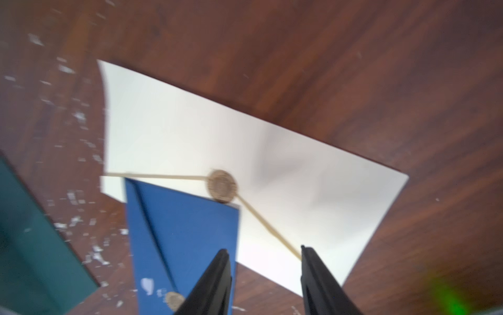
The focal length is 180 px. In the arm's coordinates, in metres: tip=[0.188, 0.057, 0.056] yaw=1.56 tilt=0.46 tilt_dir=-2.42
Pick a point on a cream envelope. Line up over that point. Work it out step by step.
Cream envelope: pixel (263, 250)
Spot straight below the gripper: (274, 222)
Gap right in the image ~ -0.009 m
Gap up in the image ~ -0.023 m
Image right, in the arm's axes = (cos(yaw), sin(yaw)) = (cos(1.56), sin(1.56)) = (0.011, 1.000)
Image up, in the arm's axes = (-sin(yaw), cos(yaw)) = (-1.000, 0.011)
Move = gap right * image right + gap up * image up = -0.009 * (0.011, 1.000) + (-0.023) * (-1.000, 0.011) = (0.023, -0.009) m
Target = tip + move = (0.188, 0.057) + (0.023, -0.009) = (0.211, 0.048) m
Length of the move = sqrt(0.023**2 + (-0.009)**2) = 0.025 m
Lined up already (within 0.02 m)? 0.025 >= 0.02, so no
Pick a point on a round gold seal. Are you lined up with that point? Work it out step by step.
Round gold seal: pixel (221, 185)
Spot straight below the gripper: (274, 222)
Gap right in the image ~ -0.043 m
Gap up in the image ~ 0.023 m
Image right, in the arm's axes = (cos(yaw), sin(yaw)) = (cos(1.56), sin(1.56)) = (0.011, 1.000)
Image up, in the arm's axes = (-sin(yaw), cos(yaw)) = (-1.000, 0.011)
Move = gap right * image right + gap up * image up = -0.043 * (0.011, 1.000) + 0.023 * (-1.000, 0.011) = (-0.023, -0.043) m
Target = tip + move = (0.188, 0.057) + (-0.023, -0.043) = (0.165, 0.014) m
Length of the move = sqrt((-0.023)**2 + (-0.043)**2) = 0.049 m
Lined up (within 0.02 m)? 0.049 >= 0.02, so no
